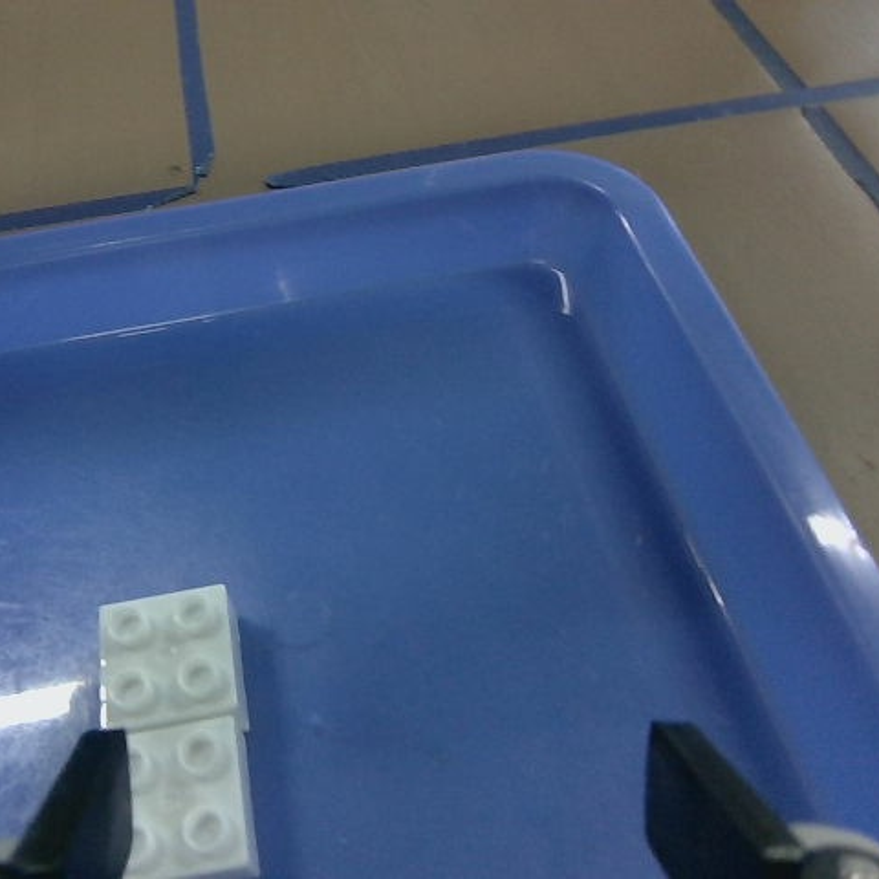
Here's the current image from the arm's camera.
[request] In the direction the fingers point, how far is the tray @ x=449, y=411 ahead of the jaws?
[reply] Close to 11.0 centimeters.
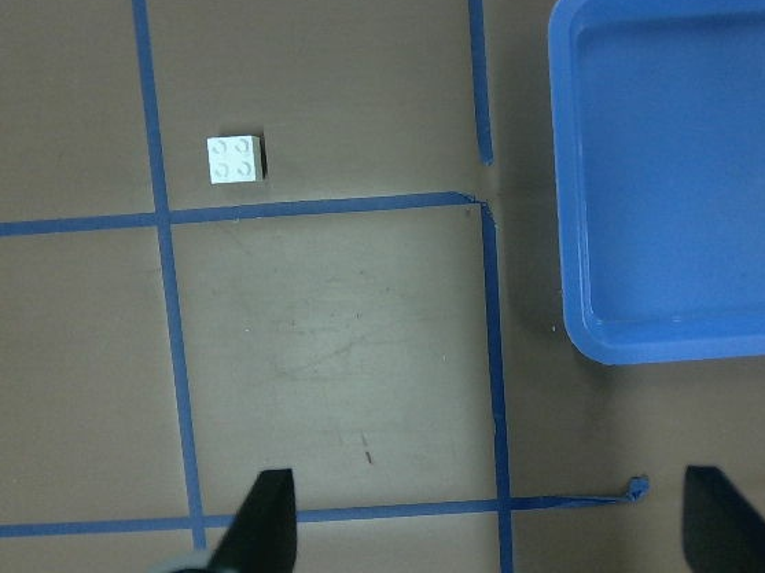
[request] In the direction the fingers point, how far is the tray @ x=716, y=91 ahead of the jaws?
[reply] Close to 31.7 centimeters.
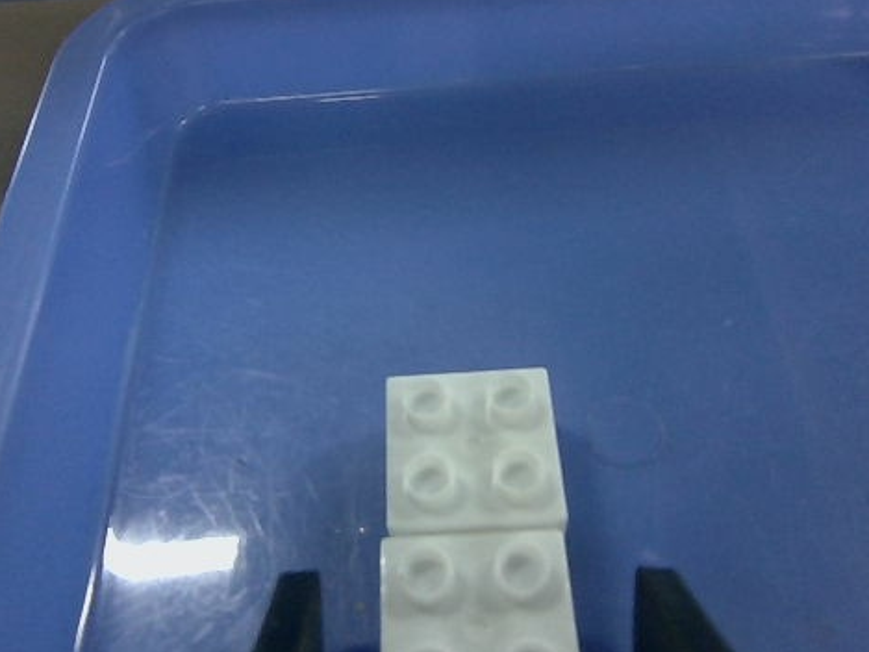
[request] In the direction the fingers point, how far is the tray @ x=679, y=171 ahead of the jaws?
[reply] Close to 7.5 centimeters.
